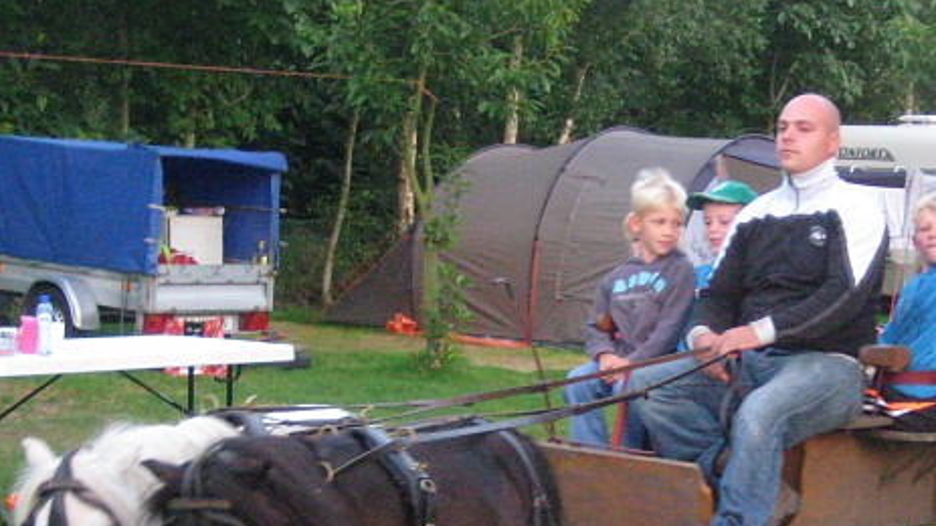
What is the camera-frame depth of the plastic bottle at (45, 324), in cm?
931.2
